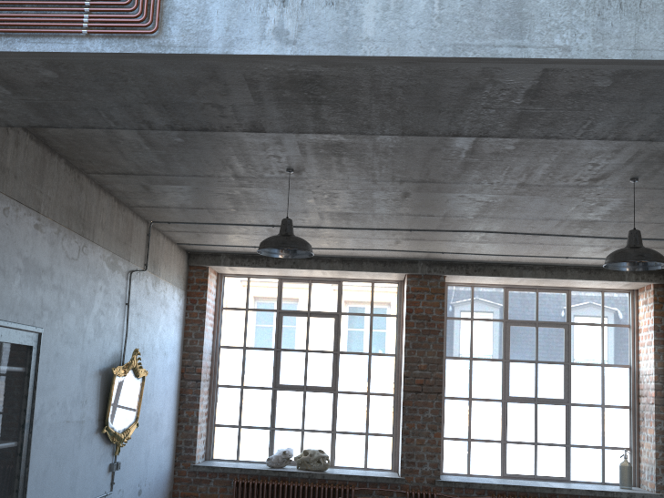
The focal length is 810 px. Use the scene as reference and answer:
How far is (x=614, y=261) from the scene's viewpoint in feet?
22.2

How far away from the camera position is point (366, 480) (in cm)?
1118

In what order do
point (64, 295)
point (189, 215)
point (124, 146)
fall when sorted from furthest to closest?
point (189, 215)
point (64, 295)
point (124, 146)

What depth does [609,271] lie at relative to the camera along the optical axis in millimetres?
11525

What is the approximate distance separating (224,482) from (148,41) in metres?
8.89

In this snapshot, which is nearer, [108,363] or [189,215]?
[108,363]

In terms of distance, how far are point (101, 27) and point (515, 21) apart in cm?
182

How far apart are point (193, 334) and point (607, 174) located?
22.2 feet

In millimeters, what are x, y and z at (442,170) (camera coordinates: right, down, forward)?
(942, -670, 6987)

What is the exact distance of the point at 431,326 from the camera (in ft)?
38.1

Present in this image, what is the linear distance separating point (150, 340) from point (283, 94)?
21.6 feet

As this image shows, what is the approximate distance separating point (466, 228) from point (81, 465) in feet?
16.1

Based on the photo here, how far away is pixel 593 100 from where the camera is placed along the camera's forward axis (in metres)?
3.94

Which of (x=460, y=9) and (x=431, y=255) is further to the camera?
(x=431, y=255)

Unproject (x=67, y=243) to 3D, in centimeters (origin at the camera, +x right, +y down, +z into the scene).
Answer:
(-238, -5, 718)

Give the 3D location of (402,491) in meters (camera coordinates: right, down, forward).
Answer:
(0.96, 3.33, 11.09)

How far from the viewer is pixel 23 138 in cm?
621

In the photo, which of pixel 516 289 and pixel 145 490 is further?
pixel 516 289

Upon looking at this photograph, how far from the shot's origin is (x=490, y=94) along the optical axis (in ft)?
12.8

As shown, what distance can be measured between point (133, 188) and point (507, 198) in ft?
12.2

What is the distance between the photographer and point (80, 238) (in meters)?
7.49

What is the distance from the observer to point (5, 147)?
232 inches

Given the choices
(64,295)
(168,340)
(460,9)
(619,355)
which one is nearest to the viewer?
(460,9)
